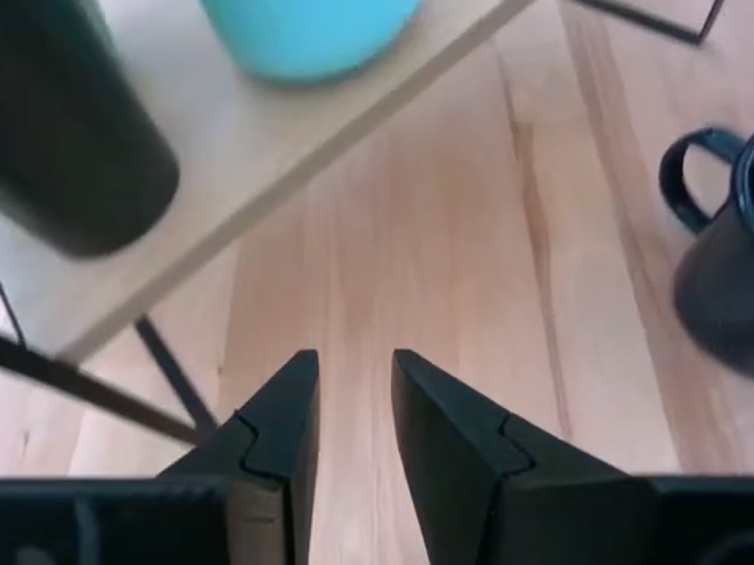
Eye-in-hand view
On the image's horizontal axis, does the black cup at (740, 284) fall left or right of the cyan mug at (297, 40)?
right

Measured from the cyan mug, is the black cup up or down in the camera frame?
down

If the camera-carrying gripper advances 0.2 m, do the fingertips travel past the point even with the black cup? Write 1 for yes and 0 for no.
1

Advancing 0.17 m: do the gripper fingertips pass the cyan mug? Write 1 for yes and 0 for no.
1

